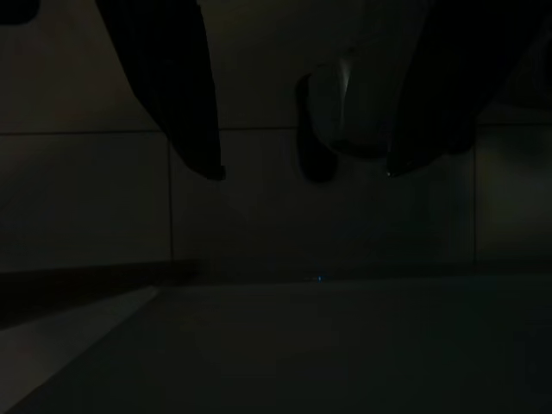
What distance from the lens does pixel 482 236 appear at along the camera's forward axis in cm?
64.3

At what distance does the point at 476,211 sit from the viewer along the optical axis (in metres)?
0.641

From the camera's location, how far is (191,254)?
2.097ft

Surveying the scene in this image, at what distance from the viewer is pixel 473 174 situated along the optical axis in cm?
62.8

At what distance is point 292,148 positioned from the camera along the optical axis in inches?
24.57

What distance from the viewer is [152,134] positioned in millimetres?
633

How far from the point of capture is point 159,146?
633 mm

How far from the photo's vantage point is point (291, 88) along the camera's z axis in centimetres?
61.4

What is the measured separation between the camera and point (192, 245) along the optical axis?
2.095ft
